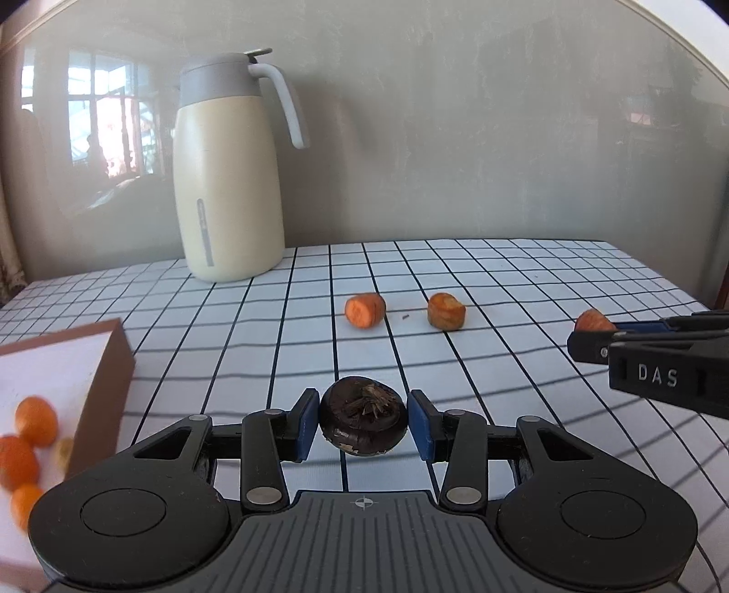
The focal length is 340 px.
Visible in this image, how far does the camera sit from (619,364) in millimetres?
104

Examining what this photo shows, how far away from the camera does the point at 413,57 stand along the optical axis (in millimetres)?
390

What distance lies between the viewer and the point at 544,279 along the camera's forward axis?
38.4 cm

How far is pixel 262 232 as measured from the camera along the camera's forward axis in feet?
1.243

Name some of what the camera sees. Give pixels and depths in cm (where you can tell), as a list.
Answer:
- dark brown water chestnut [362,415]
- cream thermos jug [230,169]: 32.6 cm

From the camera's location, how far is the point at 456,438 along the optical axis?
0.085 meters

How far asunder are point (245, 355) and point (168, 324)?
11.1cm

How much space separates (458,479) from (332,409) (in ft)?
0.252

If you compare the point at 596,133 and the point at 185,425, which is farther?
the point at 596,133

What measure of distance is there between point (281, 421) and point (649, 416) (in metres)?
0.257

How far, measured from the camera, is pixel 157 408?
0.208 m

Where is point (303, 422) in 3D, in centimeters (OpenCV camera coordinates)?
(-2.0, 3.5, 10.7)

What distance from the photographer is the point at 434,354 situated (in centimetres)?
26.4

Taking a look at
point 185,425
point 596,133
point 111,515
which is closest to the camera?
point 111,515

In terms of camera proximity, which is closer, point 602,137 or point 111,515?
point 111,515

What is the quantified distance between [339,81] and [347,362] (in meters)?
0.396

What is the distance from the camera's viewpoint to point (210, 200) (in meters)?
0.331

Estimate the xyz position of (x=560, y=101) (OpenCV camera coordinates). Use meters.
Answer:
(0.336, -0.366, 0.426)
